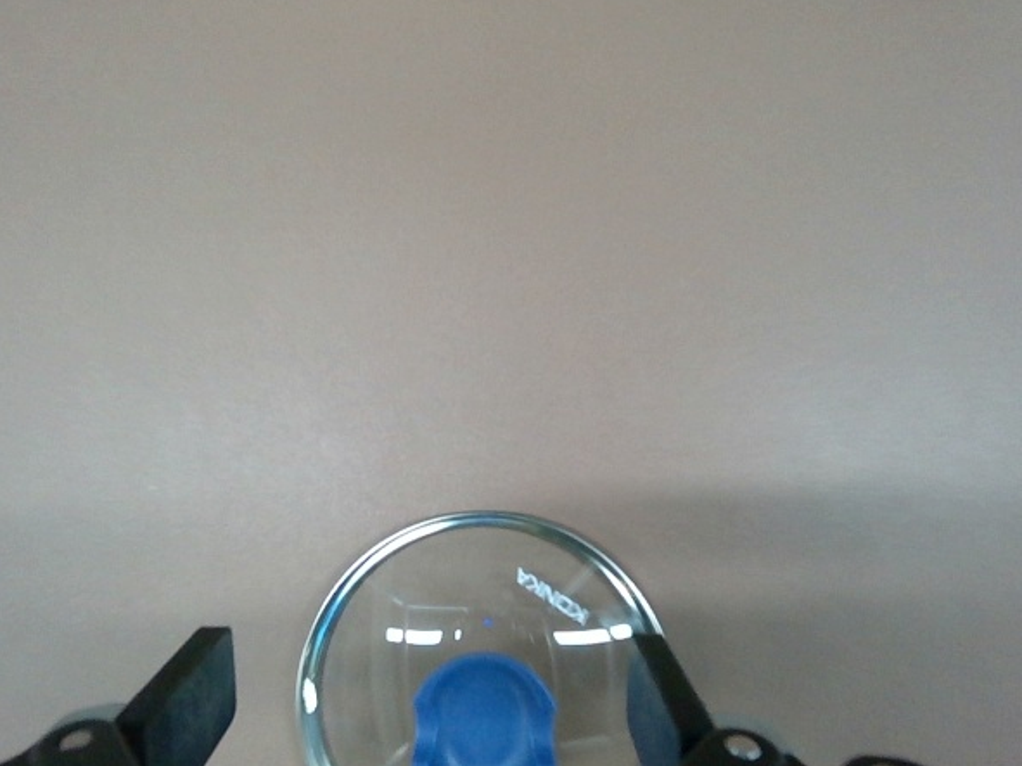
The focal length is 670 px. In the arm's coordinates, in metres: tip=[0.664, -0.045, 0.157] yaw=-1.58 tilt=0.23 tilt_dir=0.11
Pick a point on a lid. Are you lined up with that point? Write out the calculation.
Lid: at (466, 673)
Spot straight below the gripper: (462, 595)
Offset right in the picture ≈ 0.003 m
Offset up in the picture ≈ -0.023 m
Picture right, in the arm's axes = (cos(yaw), sin(yaw)) = (cos(-1.58), sin(-1.58)) = (-0.009, -1.000)
Picture up, in the arm's axes = (-sin(yaw), cos(yaw)) = (1.000, -0.009)
Move = offset right × picture right + offset up × picture up = 0.003 × (-0.009, -1.000) + (-0.023) × (1.000, -0.009) = (-0.023, -0.003) m
Target = tip + move = (0.664, -0.045) + (-0.023, -0.003) = (0.641, -0.048) m
Length of the move = √((-0.023)² + (-0.003)²) = 0.023 m
Lined up (within 0.02 m)? 0.023 ≥ 0.02, so no
